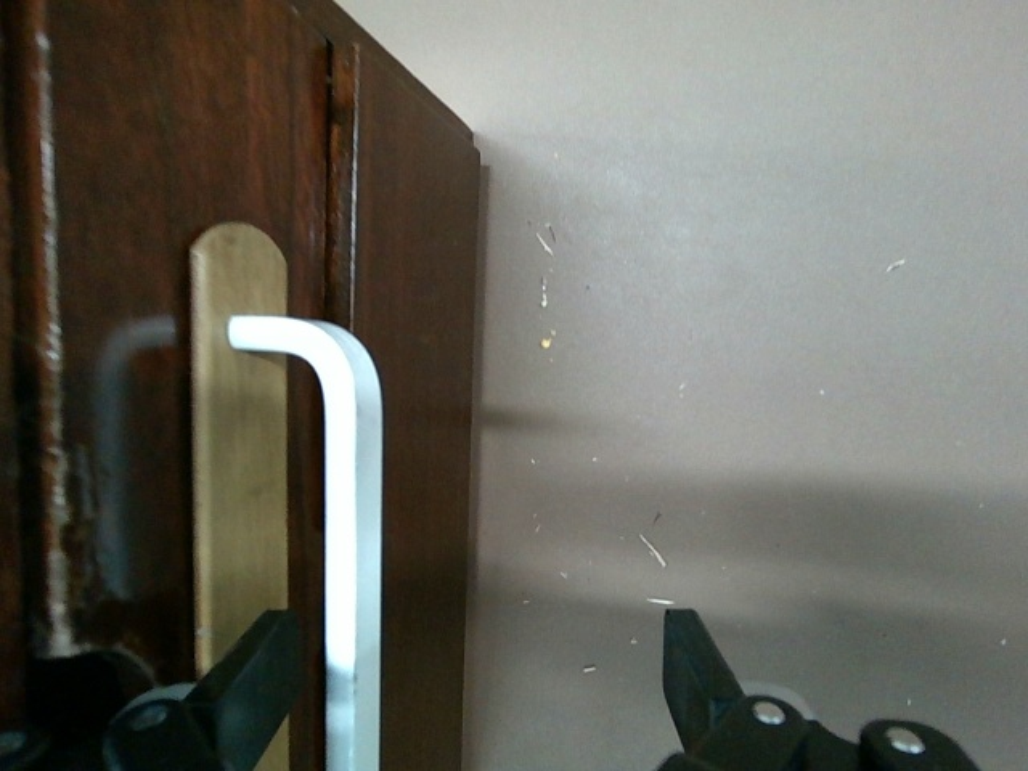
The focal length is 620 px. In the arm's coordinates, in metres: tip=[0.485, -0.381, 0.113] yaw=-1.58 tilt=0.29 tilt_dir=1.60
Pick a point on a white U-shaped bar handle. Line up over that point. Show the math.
White U-shaped bar handle: at (344, 368)
Going straight down, the gripper lands at: (571, 505)
Error right in the image ≈ -0.017 m
Error up in the image ≈ 0.071 m
Image right, in the arm's axes = (cos(yaw), sin(yaw)) = (cos(-1.58), sin(-1.58)) = (-0.009, -1.000)
Image up, in the arm's axes = (-sin(yaw), cos(yaw)) = (1.000, -0.009)
Move = error right × image right + error up × image up = -0.017 × (-0.009, -1.000) + 0.071 × (1.000, -0.009) = (0.071, 0.016) m
New position = tip + move = (0.485, -0.381) + (0.071, 0.016) = (0.556, -0.365) m
Length of the move = √(0.071² + 0.016²) = 0.073 m
Lined up to begin with (within 0.02 m)? 0.073 ≥ 0.02, so no
